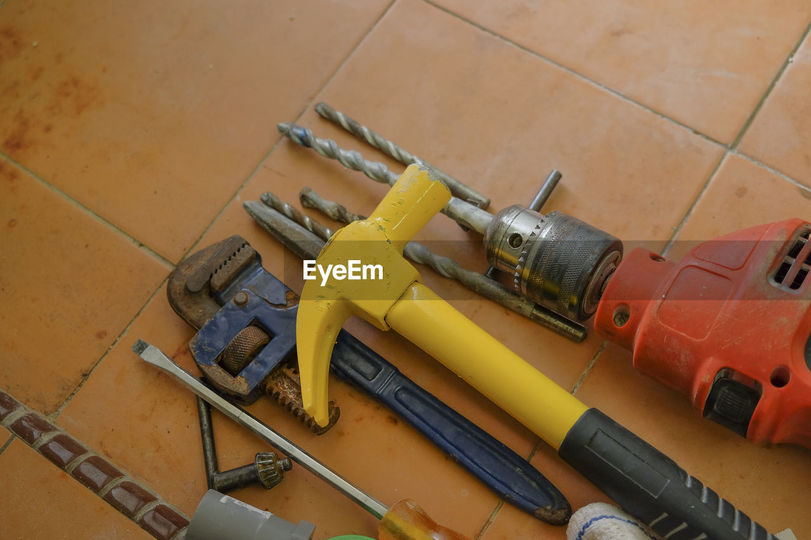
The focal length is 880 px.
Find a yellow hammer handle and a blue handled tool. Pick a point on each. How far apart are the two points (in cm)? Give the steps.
Yellow hammer handle: at (485, 364), depth ~ 41.1 cm
Blue handled tool: at (268, 366), depth ~ 43.2 cm
Difference in the image plane ~ 10.5 cm
Depth difference = 43.2 - 41.1 = 2.1 cm
Total distance = sqrt(difference in the image plane**2 + depth difference**2) = sqrt(10.5**2 + 2.1**2) = 10.7 cm
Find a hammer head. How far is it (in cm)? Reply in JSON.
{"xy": [369, 288], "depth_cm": 41.9}
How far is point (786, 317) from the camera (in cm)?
37.1
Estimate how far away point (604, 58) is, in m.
0.505
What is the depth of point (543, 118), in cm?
49.6
